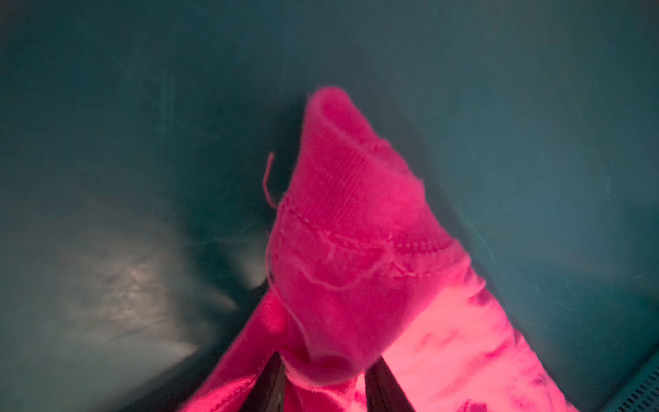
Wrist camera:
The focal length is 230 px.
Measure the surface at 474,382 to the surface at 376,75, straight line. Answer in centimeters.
18.4 cm.
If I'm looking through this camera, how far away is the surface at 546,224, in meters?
0.134 m.
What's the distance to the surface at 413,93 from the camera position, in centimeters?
7.8 cm.
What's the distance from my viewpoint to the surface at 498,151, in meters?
0.100 m.
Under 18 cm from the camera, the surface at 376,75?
Yep.
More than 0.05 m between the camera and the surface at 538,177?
Yep.
